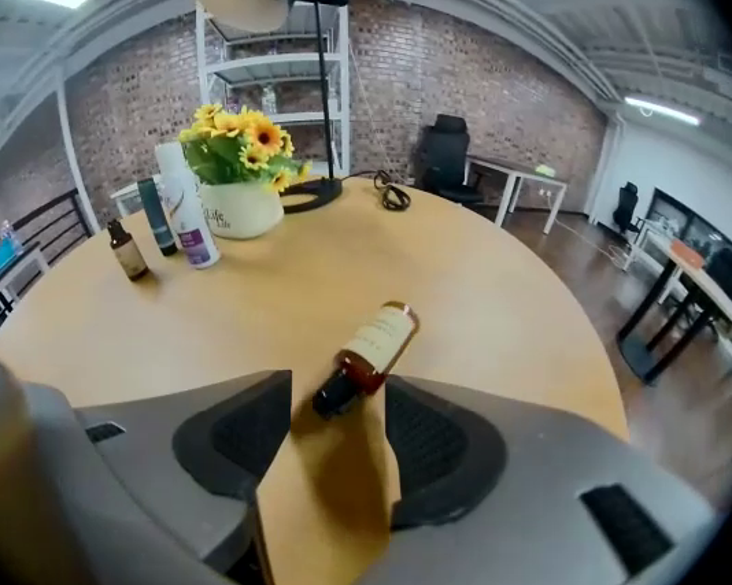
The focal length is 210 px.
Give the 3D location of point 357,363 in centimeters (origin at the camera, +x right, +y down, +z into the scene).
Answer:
(-0.5, 4.2, 12.1)

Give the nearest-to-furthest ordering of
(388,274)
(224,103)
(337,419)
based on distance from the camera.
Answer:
1. (337,419)
2. (388,274)
3. (224,103)

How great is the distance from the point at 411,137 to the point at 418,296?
242.5 cm

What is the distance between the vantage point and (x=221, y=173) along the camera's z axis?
0.195m

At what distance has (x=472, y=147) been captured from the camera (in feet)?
6.871

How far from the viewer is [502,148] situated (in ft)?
7.154

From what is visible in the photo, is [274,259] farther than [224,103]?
No

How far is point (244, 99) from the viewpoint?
1213mm

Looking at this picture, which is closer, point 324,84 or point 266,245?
point 266,245

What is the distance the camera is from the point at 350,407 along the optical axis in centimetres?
11.1

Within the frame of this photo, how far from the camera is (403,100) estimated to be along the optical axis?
1.601 metres

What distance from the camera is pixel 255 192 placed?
0.749 feet

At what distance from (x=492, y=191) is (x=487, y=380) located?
11.249 ft

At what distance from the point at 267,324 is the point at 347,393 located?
8.7cm

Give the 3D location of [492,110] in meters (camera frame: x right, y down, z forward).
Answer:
(1.648, -2.167, 1.808)

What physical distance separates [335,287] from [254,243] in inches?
5.69

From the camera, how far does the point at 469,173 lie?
7.386 ft
